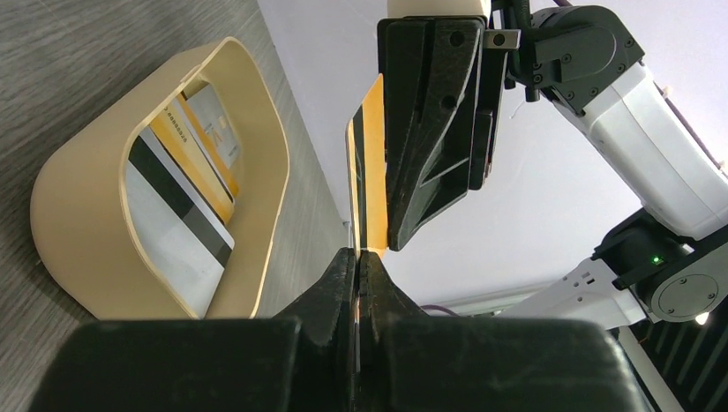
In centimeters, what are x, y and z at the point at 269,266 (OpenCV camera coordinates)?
(-7.9, 5.1, 31.9)

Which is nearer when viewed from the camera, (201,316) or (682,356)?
(201,316)

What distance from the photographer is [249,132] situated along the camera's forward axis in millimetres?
290

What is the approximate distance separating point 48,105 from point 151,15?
113 mm

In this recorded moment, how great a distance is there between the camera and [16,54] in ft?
0.457

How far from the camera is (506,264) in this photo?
78.0cm

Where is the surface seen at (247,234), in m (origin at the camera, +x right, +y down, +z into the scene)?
(-0.071, 0.017, 0.230)

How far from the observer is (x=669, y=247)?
36.6 cm

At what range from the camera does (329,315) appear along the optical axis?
79mm

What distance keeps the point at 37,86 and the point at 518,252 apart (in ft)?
2.522

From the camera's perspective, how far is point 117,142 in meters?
0.126

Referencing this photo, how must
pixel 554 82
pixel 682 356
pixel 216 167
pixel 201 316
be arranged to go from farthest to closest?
pixel 682 356
pixel 554 82
pixel 216 167
pixel 201 316

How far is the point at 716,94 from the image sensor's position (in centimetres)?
56.5

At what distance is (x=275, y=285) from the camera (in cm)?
32.4

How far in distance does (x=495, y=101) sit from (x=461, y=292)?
0.666 m

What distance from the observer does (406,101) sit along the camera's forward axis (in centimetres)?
20.5

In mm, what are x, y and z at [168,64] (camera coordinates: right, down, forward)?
(-105, -76, 203)

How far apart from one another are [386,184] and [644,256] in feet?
1.075

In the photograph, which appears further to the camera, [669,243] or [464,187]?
[669,243]

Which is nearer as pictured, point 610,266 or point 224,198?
point 224,198

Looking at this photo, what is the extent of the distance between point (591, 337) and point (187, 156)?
214 mm

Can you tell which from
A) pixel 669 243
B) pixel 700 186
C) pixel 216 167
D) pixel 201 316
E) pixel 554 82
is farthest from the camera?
pixel 669 243

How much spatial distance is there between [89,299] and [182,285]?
42 mm
